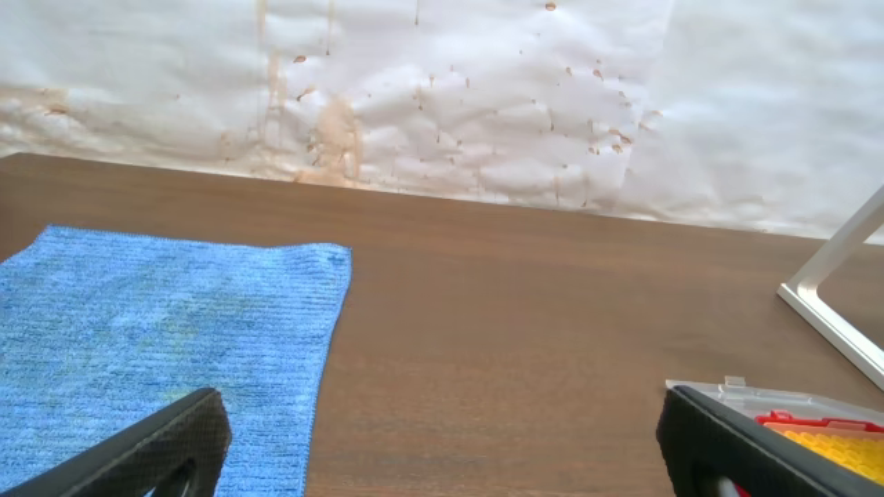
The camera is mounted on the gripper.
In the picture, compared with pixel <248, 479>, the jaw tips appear higher.
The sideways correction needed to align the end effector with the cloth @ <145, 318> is 240 mm left.
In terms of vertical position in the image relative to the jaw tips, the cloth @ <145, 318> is further up.
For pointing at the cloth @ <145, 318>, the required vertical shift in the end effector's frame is down.
